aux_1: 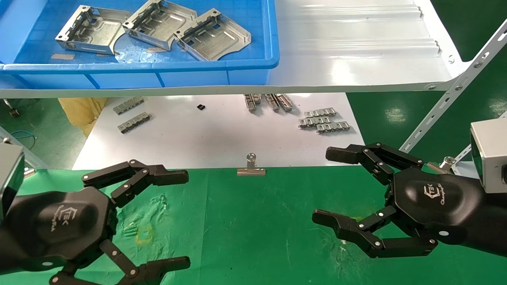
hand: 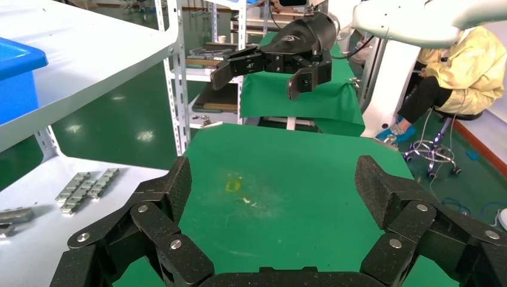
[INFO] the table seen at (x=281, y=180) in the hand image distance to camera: 61.2 cm
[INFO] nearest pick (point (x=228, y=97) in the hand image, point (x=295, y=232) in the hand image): point (x=295, y=232) in the hand image
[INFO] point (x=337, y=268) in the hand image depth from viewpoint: 43.6 cm
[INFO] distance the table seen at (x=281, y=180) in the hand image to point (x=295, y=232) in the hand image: 14.6 cm
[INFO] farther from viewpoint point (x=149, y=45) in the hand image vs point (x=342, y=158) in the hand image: point (x=342, y=158) in the hand image
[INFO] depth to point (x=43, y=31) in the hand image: 50.0 cm
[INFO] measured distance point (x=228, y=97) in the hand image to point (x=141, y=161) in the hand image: 83.1 cm
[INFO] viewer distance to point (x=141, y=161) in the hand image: 199.5 cm
